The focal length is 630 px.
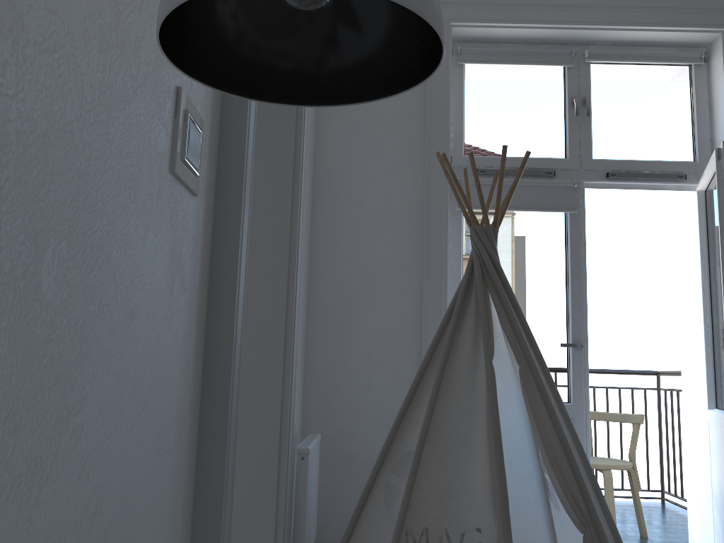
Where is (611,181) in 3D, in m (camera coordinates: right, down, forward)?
(1.18, -0.45, 2.97)

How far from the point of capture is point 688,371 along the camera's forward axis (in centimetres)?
314

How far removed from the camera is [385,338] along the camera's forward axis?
274 cm

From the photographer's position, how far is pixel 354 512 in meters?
2.01

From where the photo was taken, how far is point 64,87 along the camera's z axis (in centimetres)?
58

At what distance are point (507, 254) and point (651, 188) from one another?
0.78 m

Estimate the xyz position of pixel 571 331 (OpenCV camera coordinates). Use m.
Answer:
(0.96, 0.25, 2.86)

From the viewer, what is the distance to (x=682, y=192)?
3.25 metres

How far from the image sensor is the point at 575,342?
2.85 metres

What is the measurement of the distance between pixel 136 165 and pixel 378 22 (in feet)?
1.26

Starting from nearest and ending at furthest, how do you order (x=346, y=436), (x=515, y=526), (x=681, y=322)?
(x=515, y=526) < (x=346, y=436) < (x=681, y=322)

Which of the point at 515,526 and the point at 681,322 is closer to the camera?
the point at 515,526

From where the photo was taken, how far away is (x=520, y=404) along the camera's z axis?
220cm

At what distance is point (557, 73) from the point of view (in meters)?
3.06

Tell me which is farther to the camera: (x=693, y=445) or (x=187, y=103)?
(x=693, y=445)

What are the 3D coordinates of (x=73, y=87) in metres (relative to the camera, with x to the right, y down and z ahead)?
(-0.27, -0.18, 0.60)

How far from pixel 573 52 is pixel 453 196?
920 mm

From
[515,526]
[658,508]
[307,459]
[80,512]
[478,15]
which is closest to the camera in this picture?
[80,512]

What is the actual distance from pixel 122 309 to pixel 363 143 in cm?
226

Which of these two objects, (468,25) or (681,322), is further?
(681,322)

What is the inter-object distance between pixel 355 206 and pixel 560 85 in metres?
1.19

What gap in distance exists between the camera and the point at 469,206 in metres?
2.12

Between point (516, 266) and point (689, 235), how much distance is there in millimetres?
983
